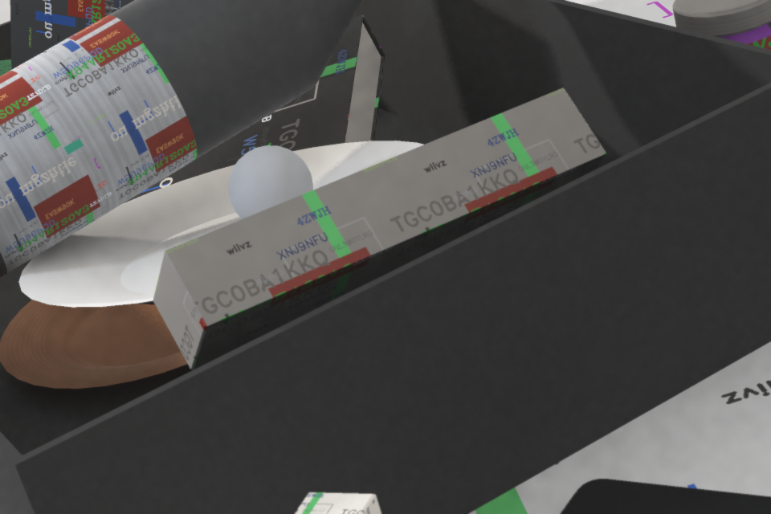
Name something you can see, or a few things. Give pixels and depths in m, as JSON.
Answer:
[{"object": "ball", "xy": [267, 179], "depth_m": 0.873}]

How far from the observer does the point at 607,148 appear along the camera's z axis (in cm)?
98.5

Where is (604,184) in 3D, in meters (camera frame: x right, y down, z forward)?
(0.093, -0.031, 0.755)

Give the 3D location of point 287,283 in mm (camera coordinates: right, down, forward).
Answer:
(-40, 11, 725)

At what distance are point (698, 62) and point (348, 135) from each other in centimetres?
21.2

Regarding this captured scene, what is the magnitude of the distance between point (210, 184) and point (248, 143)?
4.8cm

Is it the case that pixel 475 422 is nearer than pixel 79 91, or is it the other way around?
pixel 475 422

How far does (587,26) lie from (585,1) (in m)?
0.389

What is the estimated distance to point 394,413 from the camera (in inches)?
28.81

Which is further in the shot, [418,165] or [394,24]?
[394,24]

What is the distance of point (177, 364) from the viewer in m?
0.924

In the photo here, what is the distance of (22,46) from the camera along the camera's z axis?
107.5 cm

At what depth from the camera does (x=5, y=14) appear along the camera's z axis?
478.3 centimetres

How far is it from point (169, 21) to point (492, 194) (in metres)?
0.228

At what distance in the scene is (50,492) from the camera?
0.663 meters

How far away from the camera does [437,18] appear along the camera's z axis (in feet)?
3.593

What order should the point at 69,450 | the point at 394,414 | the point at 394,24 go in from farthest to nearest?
the point at 394,24, the point at 394,414, the point at 69,450

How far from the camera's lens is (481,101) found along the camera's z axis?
1092mm
